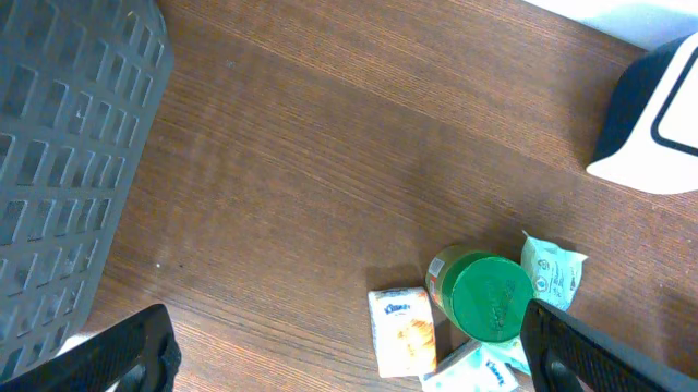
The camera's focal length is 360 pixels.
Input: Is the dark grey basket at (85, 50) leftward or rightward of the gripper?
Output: left
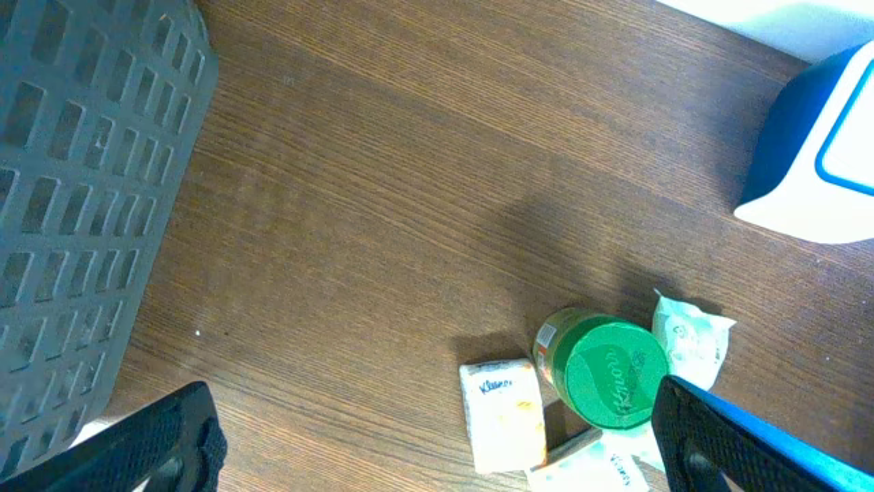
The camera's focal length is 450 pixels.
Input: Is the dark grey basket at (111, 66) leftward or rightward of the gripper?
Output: left
